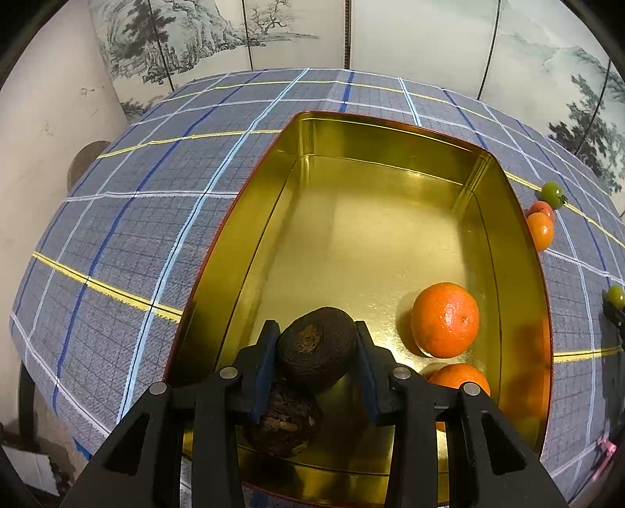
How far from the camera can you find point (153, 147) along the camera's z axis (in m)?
0.260

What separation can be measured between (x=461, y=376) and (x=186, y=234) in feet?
0.681

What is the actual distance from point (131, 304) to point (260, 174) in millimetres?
137

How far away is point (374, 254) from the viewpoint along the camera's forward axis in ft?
0.518

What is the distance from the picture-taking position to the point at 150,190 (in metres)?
0.207

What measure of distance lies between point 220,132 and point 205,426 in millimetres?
309

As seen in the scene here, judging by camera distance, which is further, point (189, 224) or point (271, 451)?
point (189, 224)

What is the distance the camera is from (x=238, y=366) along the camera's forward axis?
0.081 meters

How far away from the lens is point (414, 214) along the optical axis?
0.175 meters

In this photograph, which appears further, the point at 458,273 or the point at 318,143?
the point at 318,143

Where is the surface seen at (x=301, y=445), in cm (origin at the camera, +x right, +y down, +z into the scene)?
(-0.5, 8.2, 8.6)

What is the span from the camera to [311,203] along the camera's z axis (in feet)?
0.594

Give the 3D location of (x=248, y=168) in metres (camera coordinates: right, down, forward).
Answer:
(-0.062, -0.092, 0.211)

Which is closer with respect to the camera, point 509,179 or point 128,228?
point 128,228

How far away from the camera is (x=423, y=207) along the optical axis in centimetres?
17.9

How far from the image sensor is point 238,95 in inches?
13.12

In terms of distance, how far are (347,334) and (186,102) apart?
1.675ft

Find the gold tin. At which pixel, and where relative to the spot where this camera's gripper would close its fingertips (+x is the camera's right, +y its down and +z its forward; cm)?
(391,137), offset (6.6, -14.3, 4.5)
